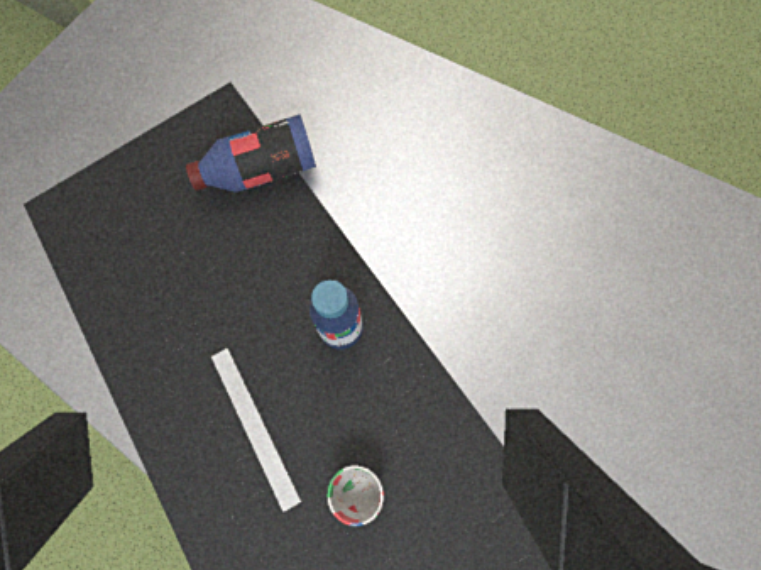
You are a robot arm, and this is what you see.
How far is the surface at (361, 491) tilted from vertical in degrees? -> 90
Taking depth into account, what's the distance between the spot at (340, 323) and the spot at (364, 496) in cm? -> 15.6
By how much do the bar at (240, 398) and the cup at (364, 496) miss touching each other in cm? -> 3.5
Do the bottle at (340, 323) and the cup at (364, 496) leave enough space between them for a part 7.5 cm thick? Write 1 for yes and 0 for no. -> 1
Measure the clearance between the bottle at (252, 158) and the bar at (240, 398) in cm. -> 17.3
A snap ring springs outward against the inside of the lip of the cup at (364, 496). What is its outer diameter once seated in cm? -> 4.2
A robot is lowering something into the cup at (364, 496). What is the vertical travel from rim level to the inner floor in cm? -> 4.2
